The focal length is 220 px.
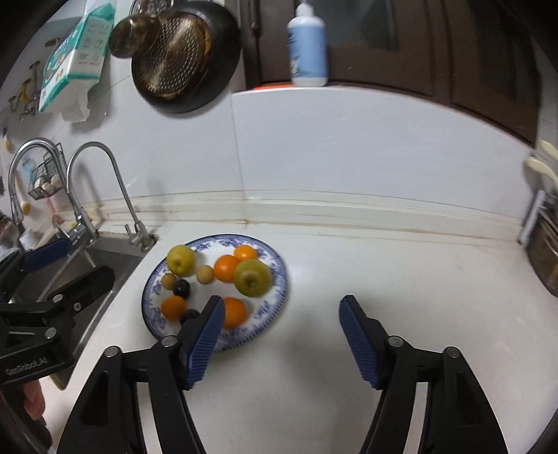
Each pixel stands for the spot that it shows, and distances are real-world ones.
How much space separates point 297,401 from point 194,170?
1.370 feet

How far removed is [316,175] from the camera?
0.36m

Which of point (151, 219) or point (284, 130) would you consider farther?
point (151, 219)

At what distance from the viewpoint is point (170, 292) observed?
11.24 inches

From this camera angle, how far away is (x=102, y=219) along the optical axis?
51.0 cm

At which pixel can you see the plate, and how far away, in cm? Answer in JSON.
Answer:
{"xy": [279, 279], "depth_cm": 29.0}

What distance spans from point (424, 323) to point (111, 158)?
22.37 inches

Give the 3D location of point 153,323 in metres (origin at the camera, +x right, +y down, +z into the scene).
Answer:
(-0.170, 0.110, 0.232)

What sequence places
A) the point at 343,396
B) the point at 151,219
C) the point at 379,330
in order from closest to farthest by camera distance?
the point at 379,330
the point at 343,396
the point at 151,219

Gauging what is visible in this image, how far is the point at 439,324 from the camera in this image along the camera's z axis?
0.707ft

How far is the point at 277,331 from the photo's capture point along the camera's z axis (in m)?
0.24

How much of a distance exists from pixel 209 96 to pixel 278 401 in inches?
16.83

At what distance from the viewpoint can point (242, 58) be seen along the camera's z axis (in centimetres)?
28.2

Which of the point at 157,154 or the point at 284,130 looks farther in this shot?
the point at 157,154

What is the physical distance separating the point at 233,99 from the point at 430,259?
1.416 feet

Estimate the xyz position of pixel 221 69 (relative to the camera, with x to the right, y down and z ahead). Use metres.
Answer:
(-0.093, -0.260, 0.241)

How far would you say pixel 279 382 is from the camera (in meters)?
0.19

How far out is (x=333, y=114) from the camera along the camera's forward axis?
28.9cm
